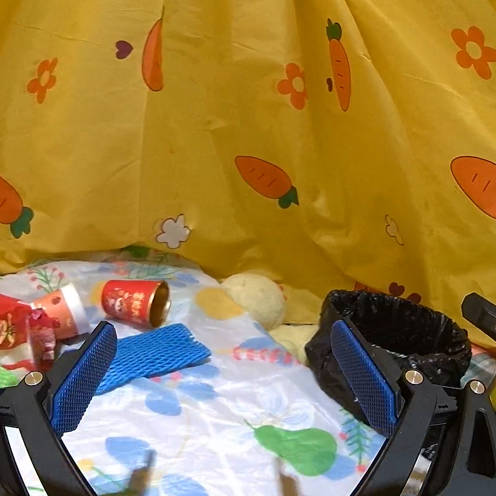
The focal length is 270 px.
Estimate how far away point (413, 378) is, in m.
0.061
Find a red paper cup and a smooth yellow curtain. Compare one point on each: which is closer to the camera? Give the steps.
Red paper cup: pixel (134, 301), depth ≈ 32.6 cm
Smooth yellow curtain: pixel (228, 125), depth ≈ 49.9 cm
Comparison: 32.6 < 49.9
Closer to the camera: red paper cup
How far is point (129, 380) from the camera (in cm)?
25.0
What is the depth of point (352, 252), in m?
0.525
